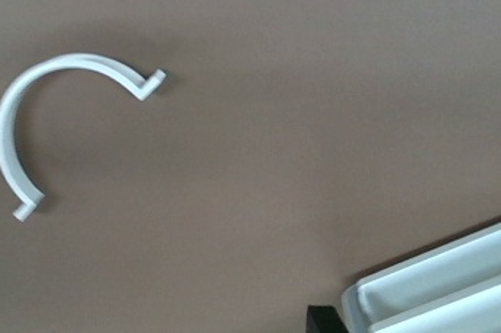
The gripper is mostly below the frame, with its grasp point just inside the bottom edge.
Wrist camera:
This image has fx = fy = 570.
With respect to the fingers, the white curved strip at (117, 70) is located on the left.
Looking through the wrist camera, the vertical separation between the gripper's forward line and the white curved strip at (117, 70) is 6.4 cm up.
